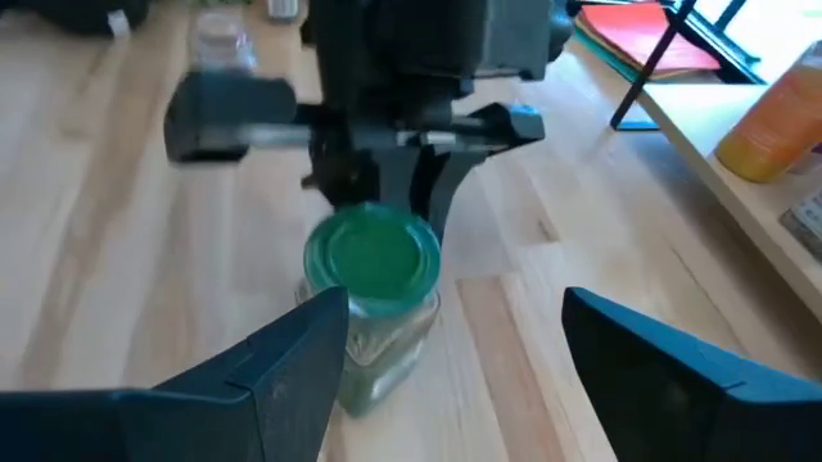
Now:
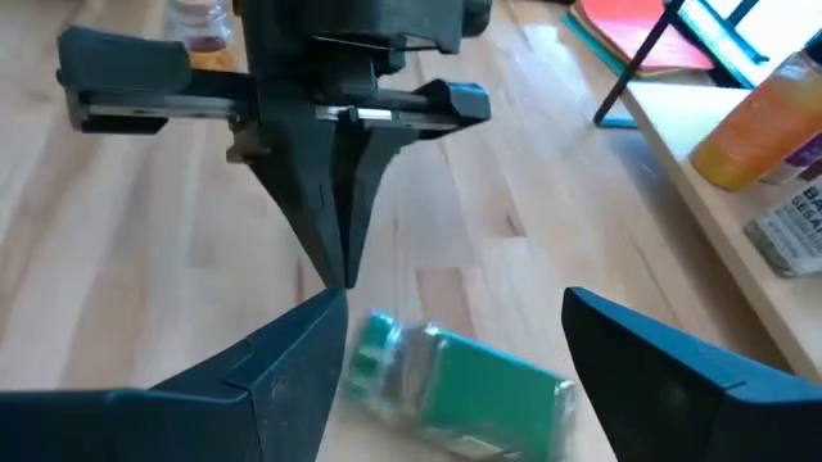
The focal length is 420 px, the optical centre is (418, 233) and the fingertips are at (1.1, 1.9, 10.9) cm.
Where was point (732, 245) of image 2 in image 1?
[769, 236]
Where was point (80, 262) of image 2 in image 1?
[127, 289]
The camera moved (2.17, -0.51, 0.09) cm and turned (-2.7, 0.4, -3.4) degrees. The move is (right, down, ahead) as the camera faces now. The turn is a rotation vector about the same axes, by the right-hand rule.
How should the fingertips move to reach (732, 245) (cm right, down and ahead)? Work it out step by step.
In image 1: (769, 236)
Lens distortion: small
Corrected for the turn = (769, 236) rotated by (2.7, -0.4, 3.4) degrees = (764, 237)
Parallax in x = 764 - 732 = 32 px
Pixels from centre = 764 - 418 = 346 px
Depth = (focal length * move right - pixels from centre * move ahead) / parallax = (420 * 2.17 - 346 * 0.09) / 32 = (911.4 - 31.14) / 32 = 880.26 / 32 = 27.5 cm
Right of the camera: about 20.9 cm
Down from the camera: about 0.8 cm
From the fingertips = (right, down, depth) - fingertips = (20.9, 0.8, 27.5) - (1.1, 1.9, 10.9) = (19.8, -1.1, 16.6) cm
Between the fingers? no
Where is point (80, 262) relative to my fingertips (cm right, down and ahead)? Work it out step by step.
In image 1: (127, 289)
Lens distortion: small
Corrected for the turn = (127, 289) rotated by (2.7, -0.4, 3.4) degrees = (122, 252)
Parallax in x = 122 - 80 = 42 px
Pixels from centre = 122 - 418 = -296 px
Depth = (focal length * move right - pixels from centre * move ahead) / parallax = (420 * 2.17 - (-296) * 0.09) / 42 = (911.4 - (-26.64)) / 42 = 938.04 / 42 = 22.3 cm
Right of the camera: about -18.3 cm
Down from the camera: about 1.6 cm
From the fingertips = (right, down, depth) - fingertips = (-18.3, 1.6, 22.3) - (1.1, 1.9, 10.9) = (-19.4, -0.3, 11.4) cm
Between the fingers? no
